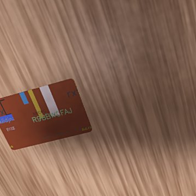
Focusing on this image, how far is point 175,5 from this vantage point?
0.524 ft

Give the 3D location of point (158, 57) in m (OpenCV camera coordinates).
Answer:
(0.050, -0.033, 0.175)

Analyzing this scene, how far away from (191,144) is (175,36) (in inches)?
4.00

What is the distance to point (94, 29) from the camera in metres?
0.17

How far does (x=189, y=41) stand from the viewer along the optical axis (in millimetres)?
167

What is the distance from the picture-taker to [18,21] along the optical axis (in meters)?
0.18

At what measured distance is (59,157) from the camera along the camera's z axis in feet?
0.73

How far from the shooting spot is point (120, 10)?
167 mm

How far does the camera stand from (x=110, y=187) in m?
0.23

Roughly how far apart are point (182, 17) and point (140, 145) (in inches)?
4.67

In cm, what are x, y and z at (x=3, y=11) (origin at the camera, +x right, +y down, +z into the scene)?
(-7.5, -6.9, 18.0)

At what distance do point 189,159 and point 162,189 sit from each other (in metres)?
0.05

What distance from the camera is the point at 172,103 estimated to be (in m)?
0.19

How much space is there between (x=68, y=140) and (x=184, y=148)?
112mm

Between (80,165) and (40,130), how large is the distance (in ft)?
0.18

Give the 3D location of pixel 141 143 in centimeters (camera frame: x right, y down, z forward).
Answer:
(4.2, 4.3, 20.4)

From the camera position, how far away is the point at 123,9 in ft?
0.55
